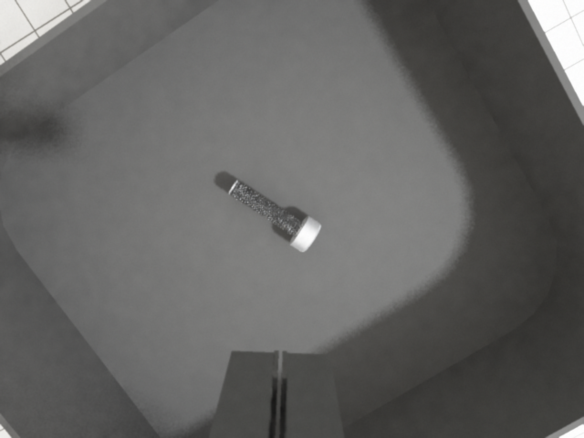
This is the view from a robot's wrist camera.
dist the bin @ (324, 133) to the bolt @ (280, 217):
5.2 cm
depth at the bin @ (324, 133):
27.9 cm
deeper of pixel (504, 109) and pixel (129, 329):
Pixel (129, 329)
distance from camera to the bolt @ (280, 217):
27.5 cm
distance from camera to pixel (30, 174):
28.3 cm
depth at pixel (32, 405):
23.6 cm
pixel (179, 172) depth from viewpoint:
28.3 cm
